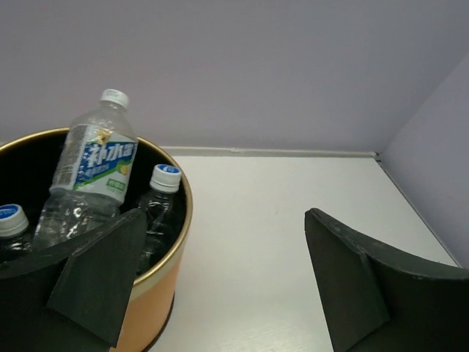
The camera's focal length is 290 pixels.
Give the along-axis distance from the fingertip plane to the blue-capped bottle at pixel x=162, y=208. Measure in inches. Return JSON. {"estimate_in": 3.7}
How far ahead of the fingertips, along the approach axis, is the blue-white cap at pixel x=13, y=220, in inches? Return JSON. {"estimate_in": 3.0}
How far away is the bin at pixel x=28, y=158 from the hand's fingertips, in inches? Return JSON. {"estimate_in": 11.8}
